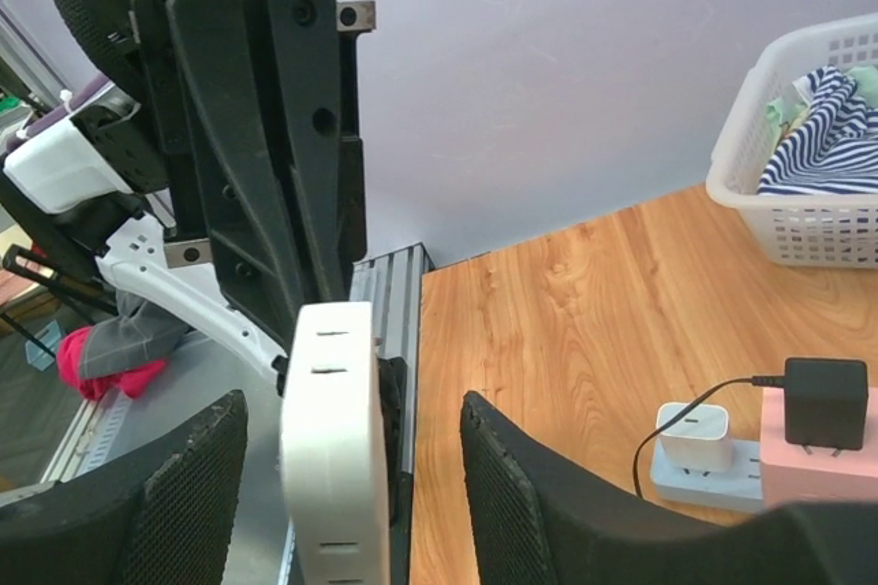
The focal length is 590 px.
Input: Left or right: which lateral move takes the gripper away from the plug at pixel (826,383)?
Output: left
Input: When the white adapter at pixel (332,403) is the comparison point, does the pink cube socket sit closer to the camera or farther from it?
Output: farther
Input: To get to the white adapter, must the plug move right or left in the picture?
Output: left
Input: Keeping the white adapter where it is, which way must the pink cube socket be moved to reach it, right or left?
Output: left
